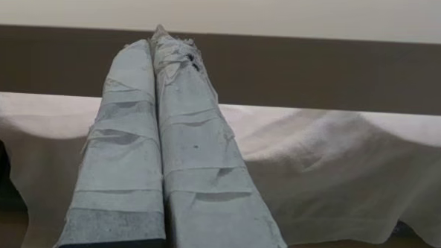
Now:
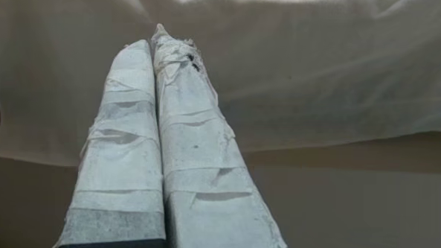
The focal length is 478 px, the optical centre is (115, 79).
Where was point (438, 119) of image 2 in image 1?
[353, 232]
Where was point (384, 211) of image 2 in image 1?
out of view
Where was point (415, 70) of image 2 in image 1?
[335, 200]
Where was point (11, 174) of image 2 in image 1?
out of view
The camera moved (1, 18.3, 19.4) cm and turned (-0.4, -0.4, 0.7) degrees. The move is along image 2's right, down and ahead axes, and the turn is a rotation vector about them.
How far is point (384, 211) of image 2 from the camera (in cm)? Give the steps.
Match in image 1: out of view, so can't triangulate
Estimated depth ≈ 61.3 cm
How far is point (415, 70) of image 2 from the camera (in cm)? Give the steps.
Match in image 1: (335, 200)
Lens distortion: small
Corrected for the turn = (335, 200) rotated by (0.4, 0.4, -0.7) degrees = (340, 194)
Shift in y = 194 - 70 = 124 px
Pixels from centre = 194 - 79 = 115 px
Depth = (focal length * move down - pixels from centre * move ahead) / shift = (478 * 18.3 - 115 * 19.4) / 124 = (8747.4 - 2231) / 124 = 6516.4 / 124 = 52.6 cm
